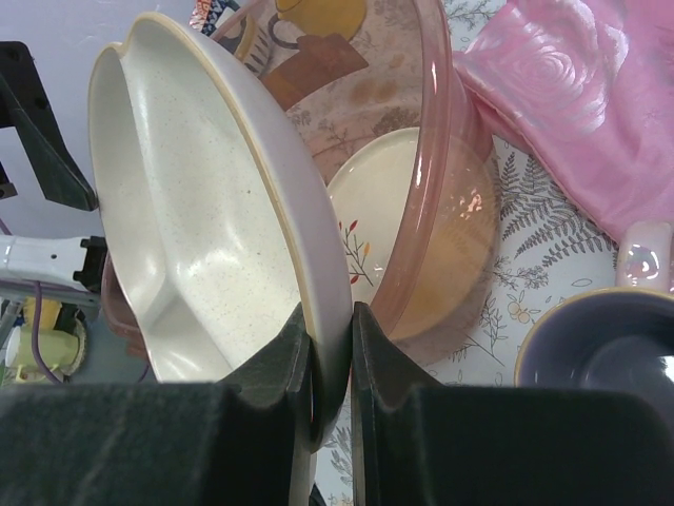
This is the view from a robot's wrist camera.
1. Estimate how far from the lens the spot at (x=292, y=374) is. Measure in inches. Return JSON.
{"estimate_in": 3.2}
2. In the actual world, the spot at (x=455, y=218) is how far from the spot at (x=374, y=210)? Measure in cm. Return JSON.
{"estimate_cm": 9.4}
